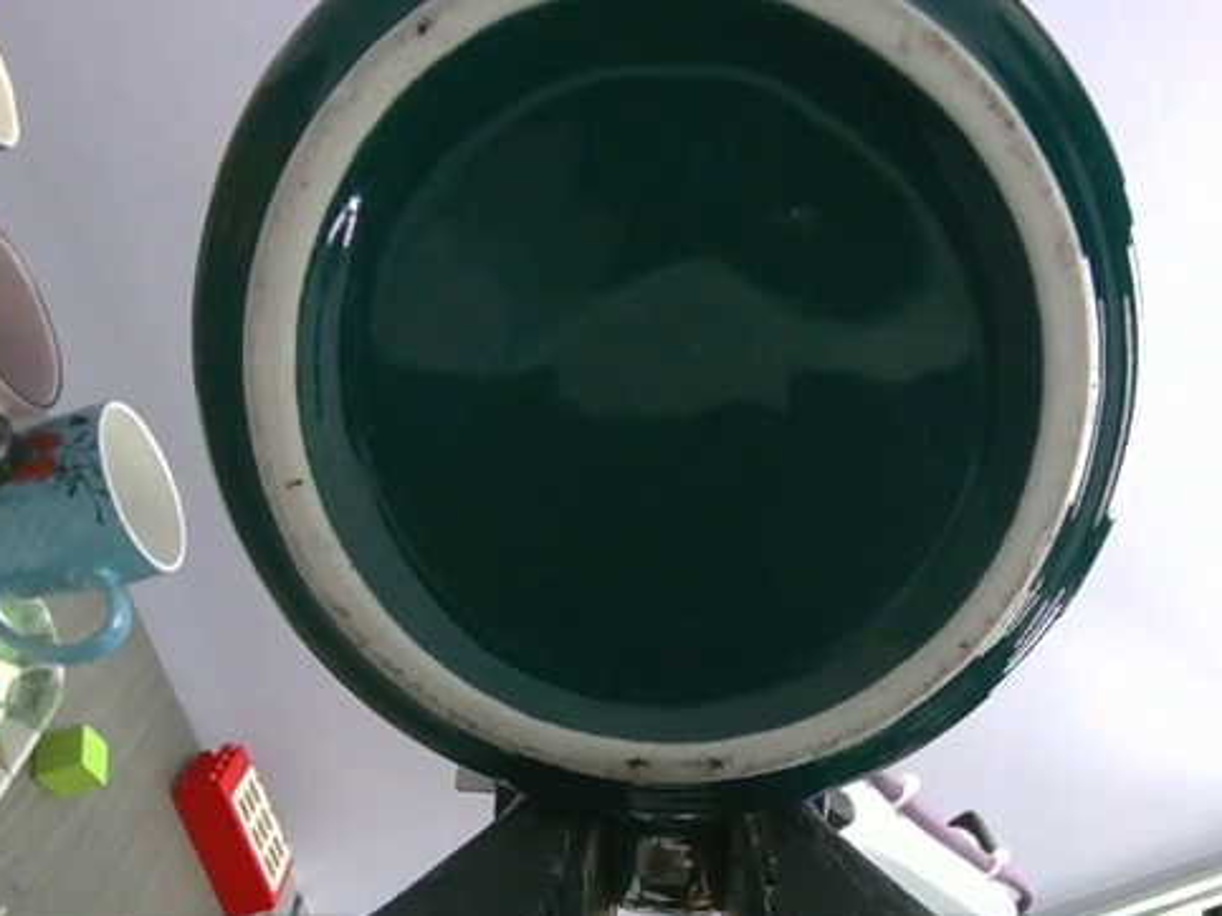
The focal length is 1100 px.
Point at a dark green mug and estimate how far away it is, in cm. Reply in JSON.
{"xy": [669, 264], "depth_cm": 10.0}
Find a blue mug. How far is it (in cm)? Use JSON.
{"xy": [74, 530], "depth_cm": 46.1}
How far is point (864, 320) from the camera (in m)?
0.099
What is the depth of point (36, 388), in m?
0.469
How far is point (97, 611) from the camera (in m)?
0.563
